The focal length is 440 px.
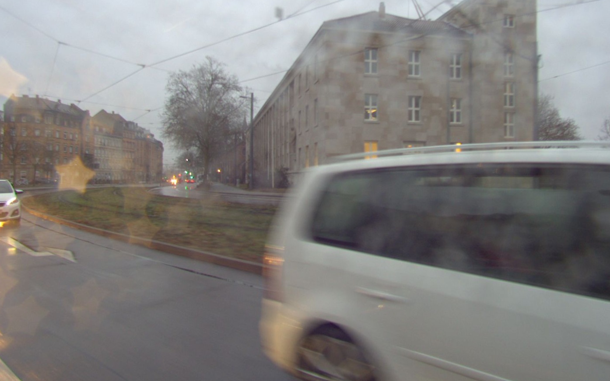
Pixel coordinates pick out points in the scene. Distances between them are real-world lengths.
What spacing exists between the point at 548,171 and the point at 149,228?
11.1 meters

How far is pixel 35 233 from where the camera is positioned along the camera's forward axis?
1181 centimetres

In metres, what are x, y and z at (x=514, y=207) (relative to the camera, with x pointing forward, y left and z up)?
(2.04, -0.96, -0.07)

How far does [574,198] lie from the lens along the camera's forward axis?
189 cm

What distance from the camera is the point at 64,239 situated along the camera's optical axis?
10.6m

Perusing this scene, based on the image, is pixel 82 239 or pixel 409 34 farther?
pixel 82 239

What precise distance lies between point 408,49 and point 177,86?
57305mm

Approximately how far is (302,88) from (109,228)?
31.0m

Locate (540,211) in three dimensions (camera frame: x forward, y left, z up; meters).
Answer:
(1.99, -1.06, -0.09)

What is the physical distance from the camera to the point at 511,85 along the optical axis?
3498 cm

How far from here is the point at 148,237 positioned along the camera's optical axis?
983 centimetres

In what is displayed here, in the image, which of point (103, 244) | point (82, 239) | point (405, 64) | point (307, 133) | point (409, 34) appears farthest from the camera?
point (307, 133)

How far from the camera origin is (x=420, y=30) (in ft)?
7.60

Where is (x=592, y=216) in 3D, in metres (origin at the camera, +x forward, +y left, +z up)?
(1.78, -1.15, -0.10)

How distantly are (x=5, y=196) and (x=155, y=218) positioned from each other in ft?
15.7

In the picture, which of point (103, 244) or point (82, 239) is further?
point (82, 239)

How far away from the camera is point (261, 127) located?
7323 centimetres

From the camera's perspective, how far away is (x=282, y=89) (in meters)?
50.9

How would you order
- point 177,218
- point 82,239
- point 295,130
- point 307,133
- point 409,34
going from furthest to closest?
point 295,130, point 307,133, point 177,218, point 82,239, point 409,34

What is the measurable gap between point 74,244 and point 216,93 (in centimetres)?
5066

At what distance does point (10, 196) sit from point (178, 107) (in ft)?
165

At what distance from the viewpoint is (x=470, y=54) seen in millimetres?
2170

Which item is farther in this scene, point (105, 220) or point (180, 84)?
point (180, 84)
